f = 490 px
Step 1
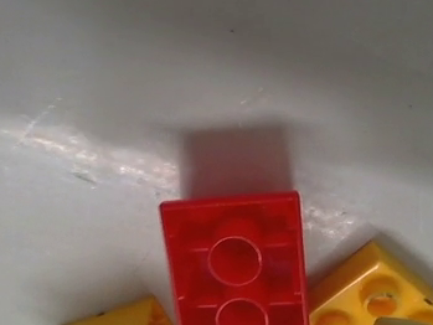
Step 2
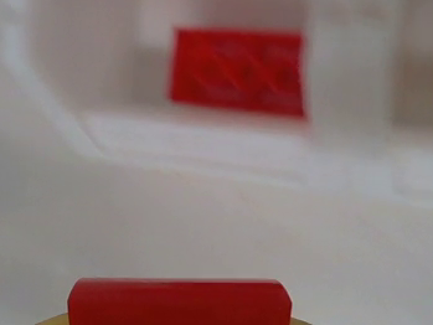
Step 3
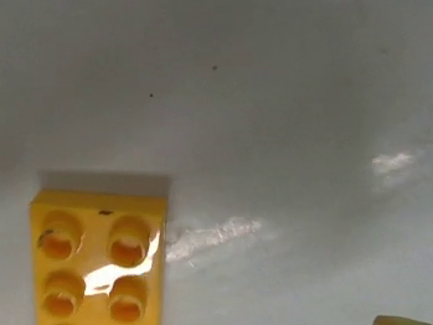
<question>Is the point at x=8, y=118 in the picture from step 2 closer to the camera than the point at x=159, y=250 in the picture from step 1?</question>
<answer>Nope.</answer>
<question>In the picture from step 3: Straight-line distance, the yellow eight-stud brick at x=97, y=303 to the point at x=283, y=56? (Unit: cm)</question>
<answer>7</answer>
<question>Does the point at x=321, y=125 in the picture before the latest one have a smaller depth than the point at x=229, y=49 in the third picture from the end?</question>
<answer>Nope.</answer>
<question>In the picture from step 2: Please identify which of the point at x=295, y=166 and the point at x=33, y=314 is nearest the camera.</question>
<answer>point at x=295, y=166</answer>
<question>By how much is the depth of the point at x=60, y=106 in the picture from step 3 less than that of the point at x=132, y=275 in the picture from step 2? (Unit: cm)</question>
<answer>14</answer>
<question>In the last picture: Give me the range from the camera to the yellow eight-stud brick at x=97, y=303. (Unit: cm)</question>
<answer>12</answer>
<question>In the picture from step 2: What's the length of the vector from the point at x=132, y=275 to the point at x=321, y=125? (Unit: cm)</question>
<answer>15</answer>
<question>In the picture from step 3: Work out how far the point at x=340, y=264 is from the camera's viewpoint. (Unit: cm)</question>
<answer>13</answer>
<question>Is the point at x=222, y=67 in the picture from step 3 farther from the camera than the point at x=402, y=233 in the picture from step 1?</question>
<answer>Nope.</answer>
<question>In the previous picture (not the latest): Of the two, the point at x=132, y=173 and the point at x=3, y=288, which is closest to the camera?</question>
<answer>point at x=132, y=173</answer>
